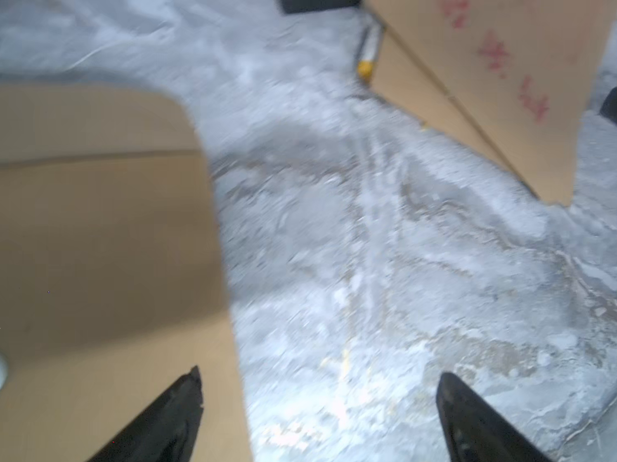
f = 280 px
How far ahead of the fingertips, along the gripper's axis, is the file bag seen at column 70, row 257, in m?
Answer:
The file bag seen at column 70, row 257 is 0.062 meters ahead.
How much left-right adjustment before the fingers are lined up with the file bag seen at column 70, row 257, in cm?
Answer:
About 13.1 centimeters left.
